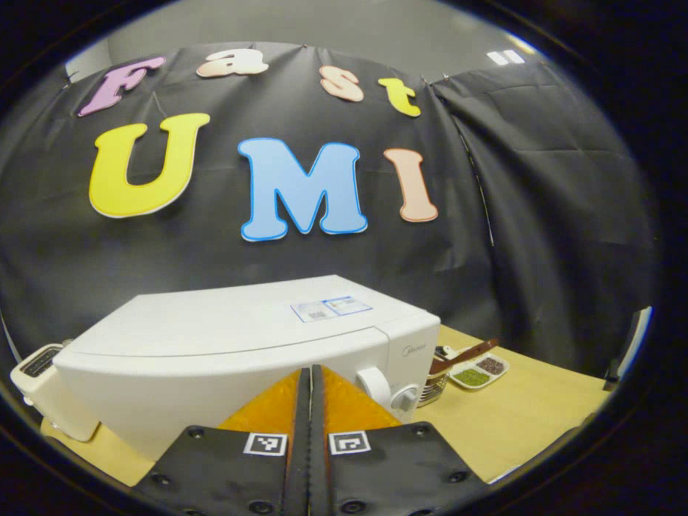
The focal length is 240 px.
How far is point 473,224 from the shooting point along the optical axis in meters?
0.89

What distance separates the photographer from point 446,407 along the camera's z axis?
0.35 m

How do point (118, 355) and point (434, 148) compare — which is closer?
point (118, 355)

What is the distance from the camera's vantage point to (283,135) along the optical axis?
55.9cm

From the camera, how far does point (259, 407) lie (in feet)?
0.29

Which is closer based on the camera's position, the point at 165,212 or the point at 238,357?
the point at 238,357

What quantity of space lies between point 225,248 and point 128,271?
257 mm

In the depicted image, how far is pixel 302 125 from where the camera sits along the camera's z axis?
58.9 centimetres

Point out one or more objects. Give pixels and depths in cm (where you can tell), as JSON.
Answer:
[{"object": "white microwave", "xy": [249, 347], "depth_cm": 17.7}, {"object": "white toaster", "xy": [51, 390]}]

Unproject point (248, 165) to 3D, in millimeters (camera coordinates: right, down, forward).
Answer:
(-231, -268, 513)

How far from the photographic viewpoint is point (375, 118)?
72.7 centimetres

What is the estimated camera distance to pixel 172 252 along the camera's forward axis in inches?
17.05

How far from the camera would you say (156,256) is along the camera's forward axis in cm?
41.2

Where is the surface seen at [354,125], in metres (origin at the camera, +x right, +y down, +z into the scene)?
(0.053, -0.503, 0.677)

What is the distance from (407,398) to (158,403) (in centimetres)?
27.2

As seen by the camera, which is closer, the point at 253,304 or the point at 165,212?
the point at 253,304

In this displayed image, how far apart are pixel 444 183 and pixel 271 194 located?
0.70m

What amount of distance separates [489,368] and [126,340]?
2.220ft
